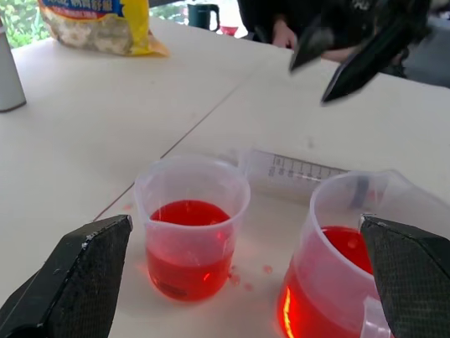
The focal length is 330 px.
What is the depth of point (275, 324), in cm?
24.2
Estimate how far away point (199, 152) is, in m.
0.386
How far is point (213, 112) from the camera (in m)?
0.460
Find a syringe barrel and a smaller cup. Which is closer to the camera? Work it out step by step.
Syringe barrel: pixel (289, 172), depth ~ 34.0 cm
Smaller cup: pixel (190, 227), depth ~ 19.5 cm
Depths: 19.5 < 34.0
Answer: smaller cup
